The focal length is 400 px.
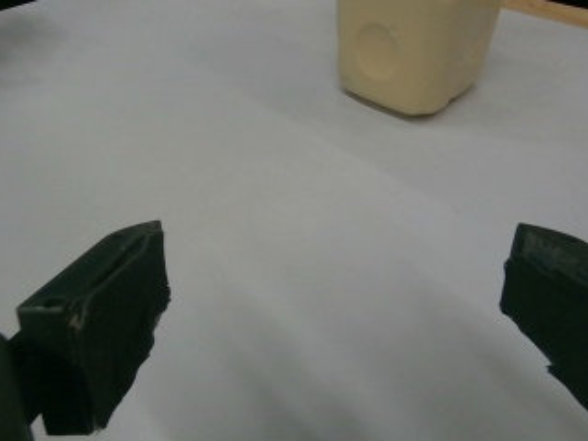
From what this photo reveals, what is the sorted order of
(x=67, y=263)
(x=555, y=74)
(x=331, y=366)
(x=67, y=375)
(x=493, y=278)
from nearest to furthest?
(x=67, y=375), (x=331, y=366), (x=493, y=278), (x=67, y=263), (x=555, y=74)

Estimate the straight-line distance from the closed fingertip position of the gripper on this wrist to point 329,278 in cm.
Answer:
7.7

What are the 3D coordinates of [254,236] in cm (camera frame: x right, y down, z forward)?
(-2.0, 0.8, 20.6)

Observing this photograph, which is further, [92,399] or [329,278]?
[329,278]

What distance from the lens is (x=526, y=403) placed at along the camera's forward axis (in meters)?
0.144

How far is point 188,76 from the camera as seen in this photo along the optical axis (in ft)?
1.068

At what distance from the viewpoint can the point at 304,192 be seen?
0.739 ft

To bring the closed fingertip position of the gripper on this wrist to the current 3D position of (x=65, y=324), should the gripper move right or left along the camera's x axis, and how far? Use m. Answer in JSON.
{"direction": "left", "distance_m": 0.043}

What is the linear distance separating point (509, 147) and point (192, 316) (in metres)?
0.204

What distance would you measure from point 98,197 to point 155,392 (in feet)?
0.420

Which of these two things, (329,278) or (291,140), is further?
(291,140)

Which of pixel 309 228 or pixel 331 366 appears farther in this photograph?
pixel 309 228

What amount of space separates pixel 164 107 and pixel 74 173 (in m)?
0.082

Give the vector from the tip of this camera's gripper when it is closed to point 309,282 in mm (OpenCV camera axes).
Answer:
(-1, 22, 73)

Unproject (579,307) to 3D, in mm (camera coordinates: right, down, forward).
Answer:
(51, 16, 71)

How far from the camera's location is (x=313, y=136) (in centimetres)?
25.9

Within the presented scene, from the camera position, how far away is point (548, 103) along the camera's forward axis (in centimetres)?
26.6

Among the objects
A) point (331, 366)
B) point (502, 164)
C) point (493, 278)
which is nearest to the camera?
point (331, 366)

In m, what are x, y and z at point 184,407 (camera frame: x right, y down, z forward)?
(-0.042, 0.071, 0.152)

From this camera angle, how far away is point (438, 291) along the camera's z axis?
0.177m

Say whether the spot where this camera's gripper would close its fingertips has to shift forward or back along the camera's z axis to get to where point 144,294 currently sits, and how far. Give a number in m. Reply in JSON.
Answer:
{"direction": "back", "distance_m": 0.032}

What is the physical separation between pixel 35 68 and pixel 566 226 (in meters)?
0.420

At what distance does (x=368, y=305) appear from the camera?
0.175 meters

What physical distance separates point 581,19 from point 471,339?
39.5 cm

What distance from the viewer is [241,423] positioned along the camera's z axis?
14.6 centimetres

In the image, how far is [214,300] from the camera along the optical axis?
0.598ft

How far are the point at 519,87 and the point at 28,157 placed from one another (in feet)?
1.124
